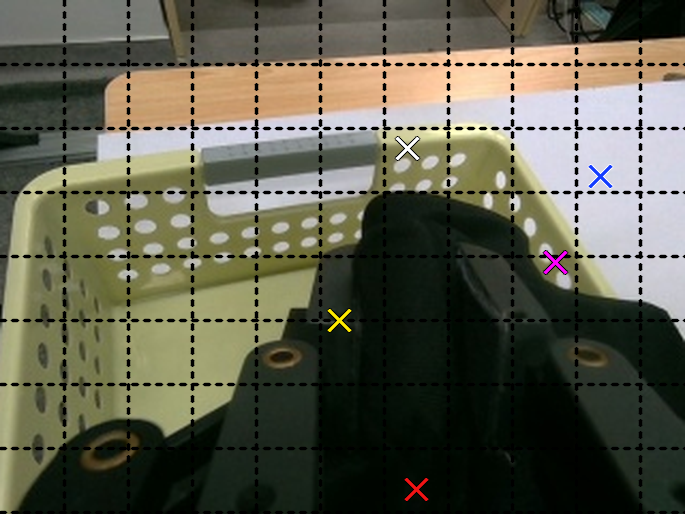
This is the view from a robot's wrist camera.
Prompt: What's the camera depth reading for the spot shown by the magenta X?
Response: 200 millimetres

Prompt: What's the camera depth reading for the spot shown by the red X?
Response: 75 millimetres

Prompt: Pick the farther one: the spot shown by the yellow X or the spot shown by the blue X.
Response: the spot shown by the blue X

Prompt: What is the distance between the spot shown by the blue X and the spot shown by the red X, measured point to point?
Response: 336 millimetres

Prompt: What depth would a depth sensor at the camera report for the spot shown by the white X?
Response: 218 millimetres

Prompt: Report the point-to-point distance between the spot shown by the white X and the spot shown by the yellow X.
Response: 155 millimetres

